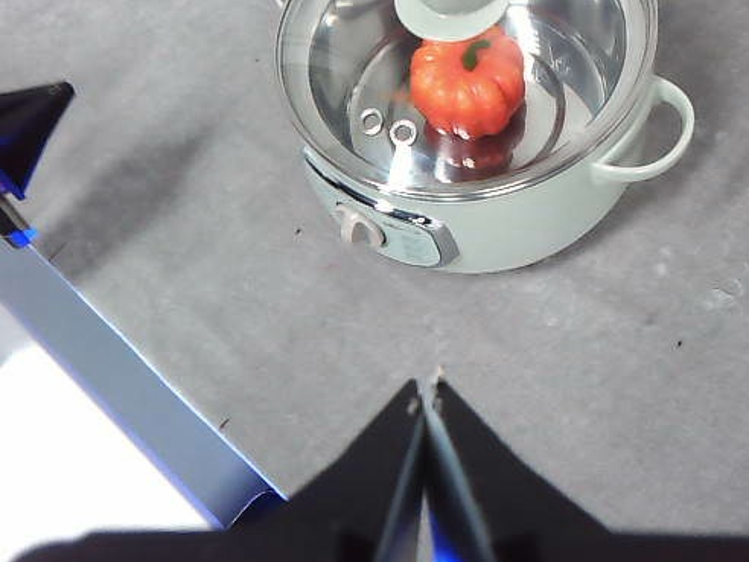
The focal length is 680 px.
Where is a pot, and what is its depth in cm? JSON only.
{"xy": [538, 230], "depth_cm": 43.9}
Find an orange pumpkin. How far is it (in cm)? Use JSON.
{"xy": [466, 84], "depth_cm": 45.8}
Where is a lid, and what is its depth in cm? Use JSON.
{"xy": [460, 55], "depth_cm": 45.6}
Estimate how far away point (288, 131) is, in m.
0.592
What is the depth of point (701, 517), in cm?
43.4
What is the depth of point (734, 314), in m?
0.477
